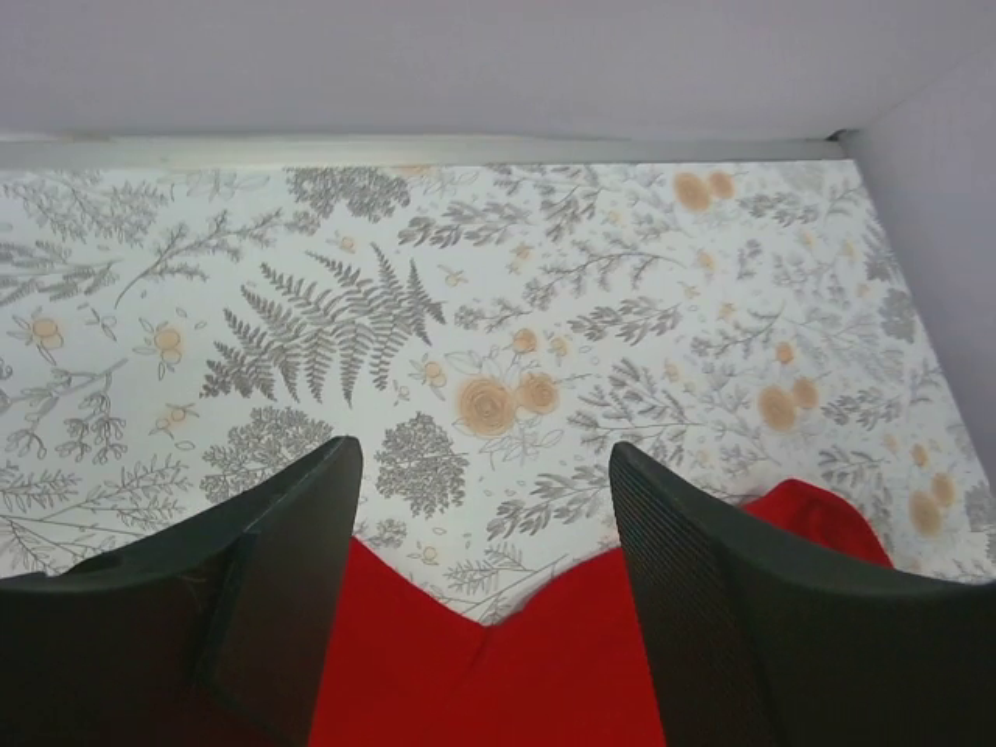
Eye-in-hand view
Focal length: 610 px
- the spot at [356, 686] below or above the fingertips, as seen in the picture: Below.
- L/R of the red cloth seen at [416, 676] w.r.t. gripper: Left.
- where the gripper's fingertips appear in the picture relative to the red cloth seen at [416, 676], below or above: Above.
